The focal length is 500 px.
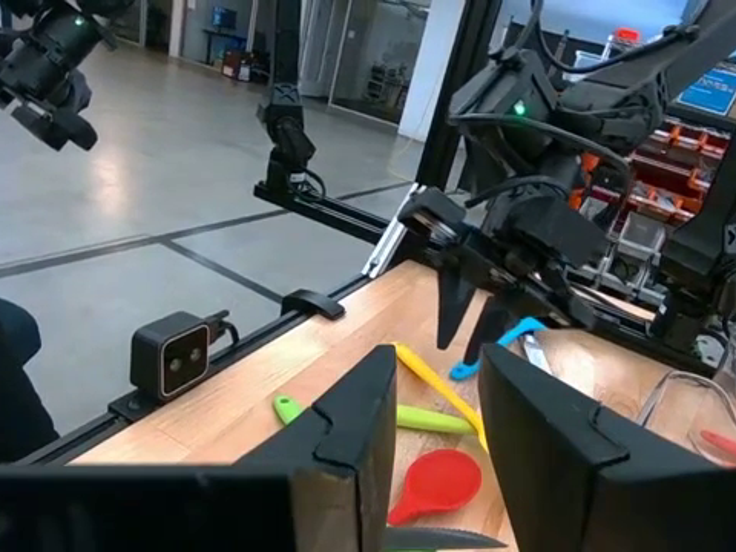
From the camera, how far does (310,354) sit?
1.439 ft

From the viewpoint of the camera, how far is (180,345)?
13.21 inches

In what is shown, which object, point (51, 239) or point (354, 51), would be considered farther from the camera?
point (354, 51)

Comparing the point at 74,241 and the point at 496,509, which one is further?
the point at 74,241

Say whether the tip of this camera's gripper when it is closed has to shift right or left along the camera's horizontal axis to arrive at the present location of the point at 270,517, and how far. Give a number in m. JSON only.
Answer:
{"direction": "left", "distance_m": 0.022}

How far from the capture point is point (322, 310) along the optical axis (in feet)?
1.654

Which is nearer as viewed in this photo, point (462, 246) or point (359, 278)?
point (462, 246)

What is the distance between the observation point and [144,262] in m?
2.222

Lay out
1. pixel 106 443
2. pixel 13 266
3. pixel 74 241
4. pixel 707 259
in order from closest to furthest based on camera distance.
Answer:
pixel 106 443 < pixel 707 259 < pixel 13 266 < pixel 74 241

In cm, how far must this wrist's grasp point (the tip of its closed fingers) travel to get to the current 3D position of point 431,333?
42.2

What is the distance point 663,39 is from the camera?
42.0 centimetres

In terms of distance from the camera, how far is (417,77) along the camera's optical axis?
17.385ft

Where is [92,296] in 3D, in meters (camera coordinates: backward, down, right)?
(-1.896, 0.078, -1.038)

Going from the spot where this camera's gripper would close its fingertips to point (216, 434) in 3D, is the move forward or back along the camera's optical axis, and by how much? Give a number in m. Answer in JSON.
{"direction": "forward", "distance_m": 0.221}

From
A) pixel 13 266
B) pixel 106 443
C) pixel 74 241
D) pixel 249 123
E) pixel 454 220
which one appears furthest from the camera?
pixel 249 123

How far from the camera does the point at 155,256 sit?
90.76 inches

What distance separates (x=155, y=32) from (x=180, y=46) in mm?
351

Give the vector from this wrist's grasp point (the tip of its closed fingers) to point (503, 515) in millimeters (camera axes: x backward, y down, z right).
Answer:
(-213, 140, 75)

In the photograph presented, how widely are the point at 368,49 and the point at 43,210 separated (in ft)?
13.223

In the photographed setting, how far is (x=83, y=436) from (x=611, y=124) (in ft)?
1.443

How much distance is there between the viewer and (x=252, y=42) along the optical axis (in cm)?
580.0

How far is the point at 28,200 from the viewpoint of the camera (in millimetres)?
2539

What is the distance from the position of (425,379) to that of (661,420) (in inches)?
9.76

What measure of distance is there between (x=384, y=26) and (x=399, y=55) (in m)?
0.339

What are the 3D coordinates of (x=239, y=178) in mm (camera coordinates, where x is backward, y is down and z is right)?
(-3682, -719, -939)

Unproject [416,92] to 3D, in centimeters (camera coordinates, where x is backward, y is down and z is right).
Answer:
(-535.5, -199.4, 53.2)

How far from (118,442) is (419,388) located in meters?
0.233
